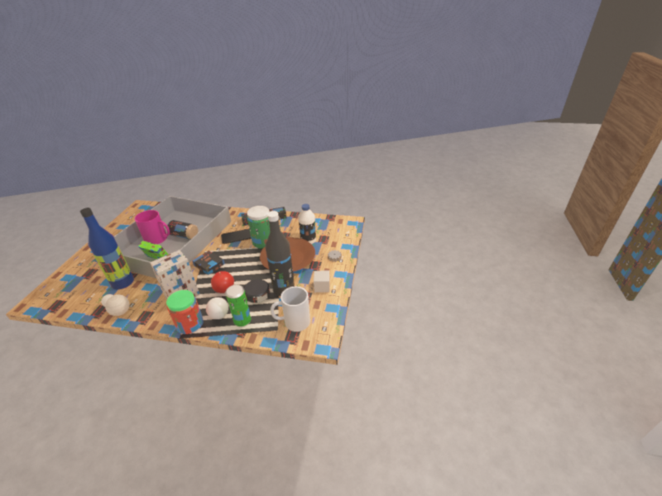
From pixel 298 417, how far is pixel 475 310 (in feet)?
4.276

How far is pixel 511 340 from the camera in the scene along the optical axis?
2.206 meters

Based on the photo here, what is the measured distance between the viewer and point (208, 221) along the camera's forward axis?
5.245 ft

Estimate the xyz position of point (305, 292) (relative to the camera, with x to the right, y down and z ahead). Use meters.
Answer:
(-0.075, 0.131, 1.092)

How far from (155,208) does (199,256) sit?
0.377m

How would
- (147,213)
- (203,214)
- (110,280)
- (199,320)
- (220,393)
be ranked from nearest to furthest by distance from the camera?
1. (199,320)
2. (110,280)
3. (147,213)
4. (203,214)
5. (220,393)

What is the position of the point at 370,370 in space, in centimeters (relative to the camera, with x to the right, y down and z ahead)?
(22.0, 68.8, 206.9)

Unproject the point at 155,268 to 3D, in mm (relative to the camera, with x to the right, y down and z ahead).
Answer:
(-531, 61, 1121)

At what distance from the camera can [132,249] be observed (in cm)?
145.6

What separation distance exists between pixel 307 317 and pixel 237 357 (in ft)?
4.054

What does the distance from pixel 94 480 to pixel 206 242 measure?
4.045 ft

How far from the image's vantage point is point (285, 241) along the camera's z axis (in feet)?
3.697

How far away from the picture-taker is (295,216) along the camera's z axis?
1616mm

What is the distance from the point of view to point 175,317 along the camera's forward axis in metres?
1.065

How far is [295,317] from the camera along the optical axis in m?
1.076

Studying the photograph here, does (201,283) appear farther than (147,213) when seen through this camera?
No

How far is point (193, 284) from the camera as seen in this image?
1210mm

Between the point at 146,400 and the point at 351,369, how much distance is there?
3.627ft

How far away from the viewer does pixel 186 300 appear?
106.9 cm

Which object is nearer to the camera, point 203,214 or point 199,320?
point 199,320

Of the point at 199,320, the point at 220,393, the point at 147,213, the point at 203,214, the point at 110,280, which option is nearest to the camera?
the point at 199,320

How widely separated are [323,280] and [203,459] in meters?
1.167

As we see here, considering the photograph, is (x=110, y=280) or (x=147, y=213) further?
(x=147, y=213)
